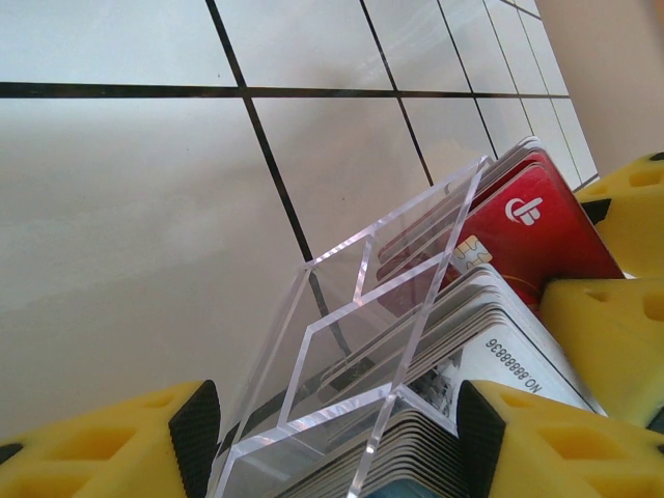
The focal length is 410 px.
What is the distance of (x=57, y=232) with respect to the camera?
0.094 m

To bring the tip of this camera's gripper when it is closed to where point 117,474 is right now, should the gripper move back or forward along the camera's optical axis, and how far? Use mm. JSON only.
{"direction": "back", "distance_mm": 37}

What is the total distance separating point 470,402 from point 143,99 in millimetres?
116

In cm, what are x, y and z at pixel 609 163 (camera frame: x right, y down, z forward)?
(36.6, -11.5, 53.2)

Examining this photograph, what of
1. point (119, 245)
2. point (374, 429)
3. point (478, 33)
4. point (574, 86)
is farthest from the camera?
point (574, 86)

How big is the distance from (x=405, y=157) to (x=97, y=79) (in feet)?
0.453

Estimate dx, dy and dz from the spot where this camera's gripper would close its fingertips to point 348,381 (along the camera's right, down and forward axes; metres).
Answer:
(0.003, -0.005, -0.001)

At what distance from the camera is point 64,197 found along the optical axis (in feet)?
0.318

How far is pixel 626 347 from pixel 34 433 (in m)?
0.123

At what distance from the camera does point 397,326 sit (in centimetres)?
9.2

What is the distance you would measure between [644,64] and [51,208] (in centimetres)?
63.2

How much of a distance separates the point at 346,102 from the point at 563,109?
391 millimetres

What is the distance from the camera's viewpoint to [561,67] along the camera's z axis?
21.25 inches

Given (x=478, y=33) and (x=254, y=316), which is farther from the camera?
(x=478, y=33)

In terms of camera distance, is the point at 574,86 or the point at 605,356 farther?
the point at 574,86

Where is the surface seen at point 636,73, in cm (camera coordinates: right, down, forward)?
(37.4, -21.7, 49.6)

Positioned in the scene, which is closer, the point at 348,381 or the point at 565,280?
the point at 348,381

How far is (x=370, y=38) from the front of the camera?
21.0 centimetres

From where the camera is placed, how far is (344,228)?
0.529ft

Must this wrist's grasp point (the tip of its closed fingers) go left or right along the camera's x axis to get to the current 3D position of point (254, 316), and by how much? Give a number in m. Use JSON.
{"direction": "left", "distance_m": 0.024}

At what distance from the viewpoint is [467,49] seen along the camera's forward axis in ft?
0.979

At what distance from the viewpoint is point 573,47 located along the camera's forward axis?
0.528 meters

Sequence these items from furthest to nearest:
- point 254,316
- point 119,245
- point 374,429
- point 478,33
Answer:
1. point 478,33
2. point 254,316
3. point 119,245
4. point 374,429

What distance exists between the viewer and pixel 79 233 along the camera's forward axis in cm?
9.7

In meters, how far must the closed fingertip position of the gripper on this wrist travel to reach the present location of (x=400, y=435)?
0.017

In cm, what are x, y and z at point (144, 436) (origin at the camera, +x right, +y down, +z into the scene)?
(-3.0, 3.0, 6.7)

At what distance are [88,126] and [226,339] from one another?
2.64 inches
